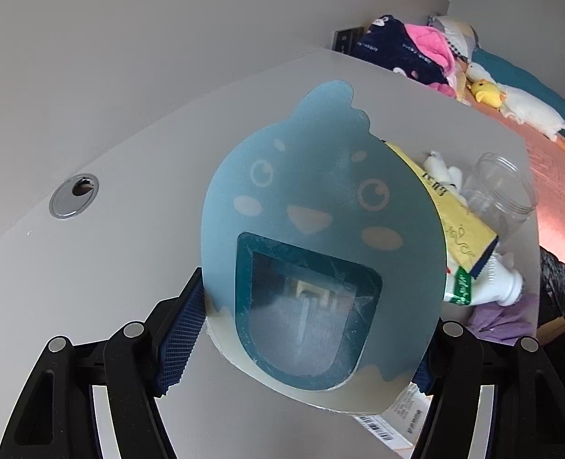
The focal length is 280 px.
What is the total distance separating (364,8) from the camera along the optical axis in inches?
22.95

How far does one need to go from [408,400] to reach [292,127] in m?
0.161

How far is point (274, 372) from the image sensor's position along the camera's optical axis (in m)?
0.097

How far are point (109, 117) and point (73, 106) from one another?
0.170 ft

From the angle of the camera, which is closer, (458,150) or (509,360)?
(509,360)

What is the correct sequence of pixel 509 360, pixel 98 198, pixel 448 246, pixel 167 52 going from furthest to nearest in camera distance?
pixel 167 52
pixel 98 198
pixel 448 246
pixel 509 360

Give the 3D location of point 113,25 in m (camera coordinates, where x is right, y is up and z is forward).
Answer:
(-0.176, 0.201, 0.194)

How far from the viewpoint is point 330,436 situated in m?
0.140

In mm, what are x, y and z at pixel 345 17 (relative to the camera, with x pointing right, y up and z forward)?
(150, 512, 539)

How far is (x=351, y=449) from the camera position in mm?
134

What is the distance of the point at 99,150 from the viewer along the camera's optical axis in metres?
0.275

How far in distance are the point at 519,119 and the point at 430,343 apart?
175.0cm

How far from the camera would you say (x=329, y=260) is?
0.074 metres

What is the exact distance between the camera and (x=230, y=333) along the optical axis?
0.330ft

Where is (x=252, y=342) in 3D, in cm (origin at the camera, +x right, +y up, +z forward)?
(-1.1, -4.1, 9.7)

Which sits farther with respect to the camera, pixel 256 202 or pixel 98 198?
pixel 98 198

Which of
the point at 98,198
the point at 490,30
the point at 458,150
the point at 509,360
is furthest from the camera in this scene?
the point at 490,30

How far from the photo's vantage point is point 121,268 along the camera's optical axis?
19.9cm

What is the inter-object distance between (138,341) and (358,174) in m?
0.075

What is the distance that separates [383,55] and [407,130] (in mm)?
375

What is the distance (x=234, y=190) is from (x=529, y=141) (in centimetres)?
159.0

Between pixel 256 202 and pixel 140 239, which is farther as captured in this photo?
pixel 140 239

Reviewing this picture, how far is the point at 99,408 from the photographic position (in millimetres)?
132
